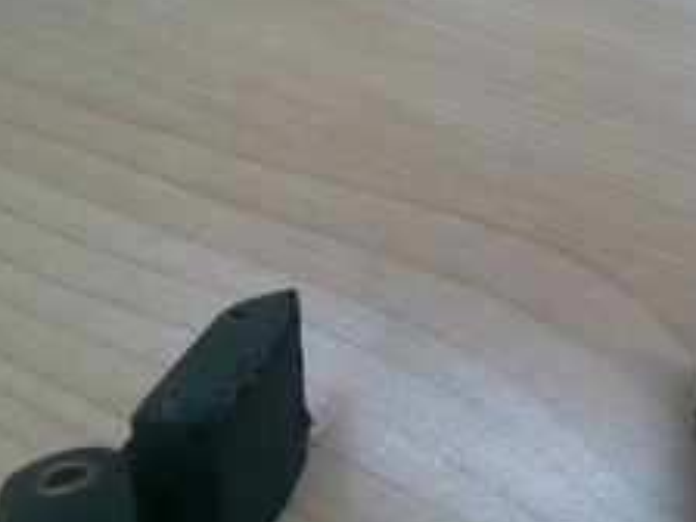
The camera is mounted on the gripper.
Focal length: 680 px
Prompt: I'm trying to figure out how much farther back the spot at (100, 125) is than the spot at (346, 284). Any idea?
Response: 1.3 inches

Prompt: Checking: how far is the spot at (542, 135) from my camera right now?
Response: 5.4 inches

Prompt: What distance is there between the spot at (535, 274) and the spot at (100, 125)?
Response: 4.0 inches

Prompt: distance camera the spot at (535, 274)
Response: 4.8 inches

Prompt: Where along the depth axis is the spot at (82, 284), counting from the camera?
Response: 5.4 inches

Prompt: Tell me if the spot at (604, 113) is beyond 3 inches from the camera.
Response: Yes

